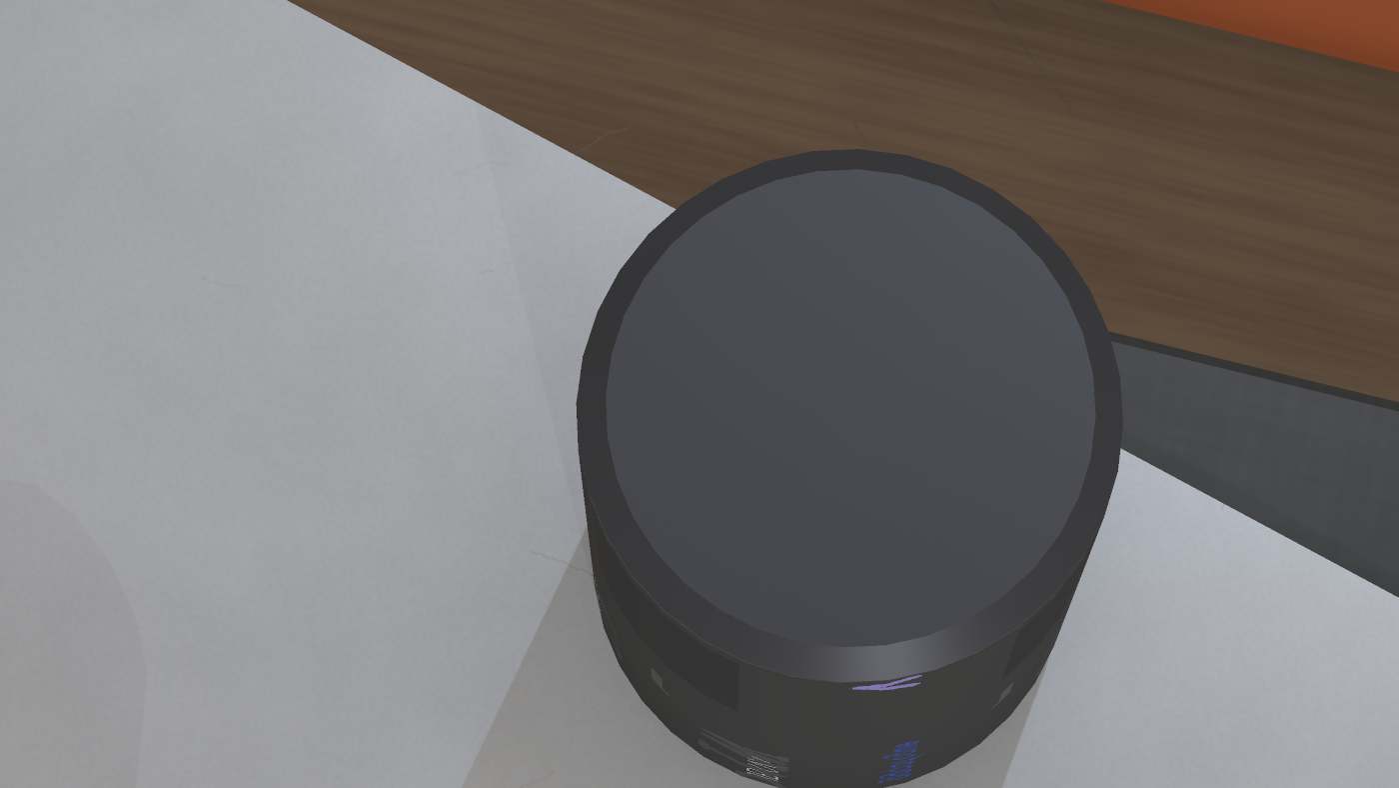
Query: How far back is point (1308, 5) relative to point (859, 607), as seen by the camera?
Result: 94.1 centimetres
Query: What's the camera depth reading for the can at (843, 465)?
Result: 66.1 centimetres
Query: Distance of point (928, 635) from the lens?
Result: 65.6 centimetres
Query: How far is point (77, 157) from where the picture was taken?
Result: 78.6 centimetres
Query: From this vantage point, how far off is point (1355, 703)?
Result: 76.5 centimetres
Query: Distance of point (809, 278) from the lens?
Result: 66.7 centimetres
